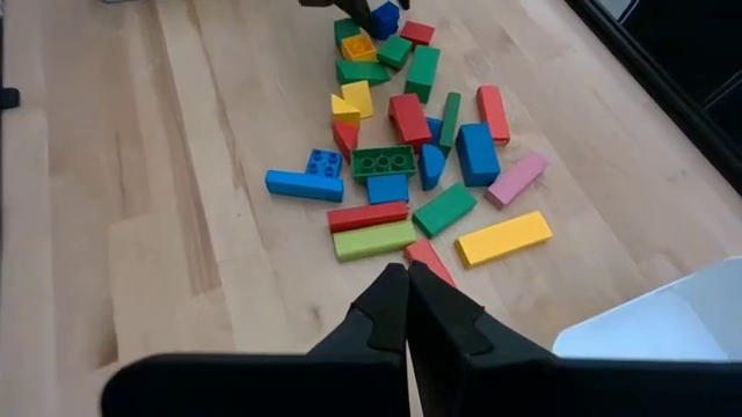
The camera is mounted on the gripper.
Input: Which is horizontally closer to the left edge of the image, the yellow bar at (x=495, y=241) or the long green block at (x=364, y=242)?
Output: the long green block
Input: To correct an aim that landed on the yellow bar when the long green block at (x=364, y=242) was the target, which way in the image should it move, right or left?
Output: left
Input: Trimming the picture strip by strip from its bottom, does the stray blue block at (x=475, y=144) survive longer than the yellow bar?
Output: yes
